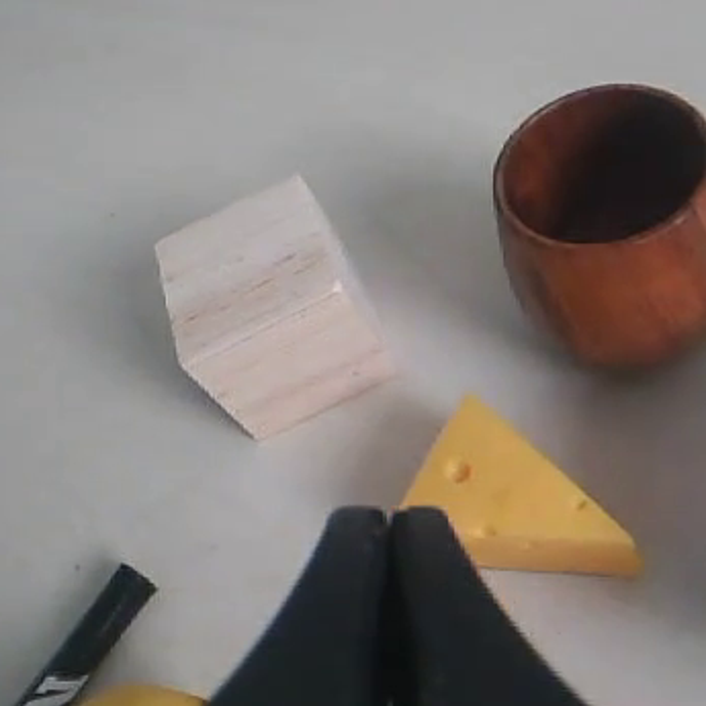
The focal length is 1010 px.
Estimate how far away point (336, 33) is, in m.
0.518
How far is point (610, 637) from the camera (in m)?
0.308
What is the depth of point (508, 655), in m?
0.084
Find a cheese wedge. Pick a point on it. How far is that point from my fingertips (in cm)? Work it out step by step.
Where the fingertips would meet: at (392, 587), depth ~ 12.0 cm
Cheese wedge: at (516, 510), depth ~ 30.5 cm
Forward = object depth - fingertip depth = 30.5 - 12.0 = 18.5 cm
Right of the fingertips ~ 4.0 cm
Down from the fingertips ~ 2.9 cm
Straight-line distance = sqrt(forward**2 + right**2 + down**2) = sqrt(18.5**2 + 4.0**2 + 2.9**2) = 19.1 cm
